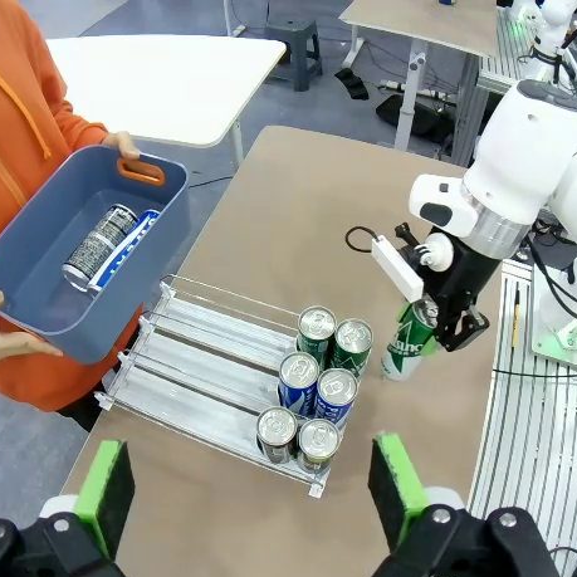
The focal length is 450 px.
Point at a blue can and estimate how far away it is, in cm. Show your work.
Position in the image: (298, 371)
Endpoints: (279, 381), (316, 386)
Apparent size = √((316 - 279)² + (386 - 381)²) = 37 px
True size ≈ 4.8 cm
Depth = focal length · true size / apparent size = 450 · 4.8 / 37 = 58.4 cm
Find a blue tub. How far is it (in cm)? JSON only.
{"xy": [21, 264], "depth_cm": 56.6}
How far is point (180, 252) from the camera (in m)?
2.037
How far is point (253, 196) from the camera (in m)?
0.935
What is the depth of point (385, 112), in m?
2.417
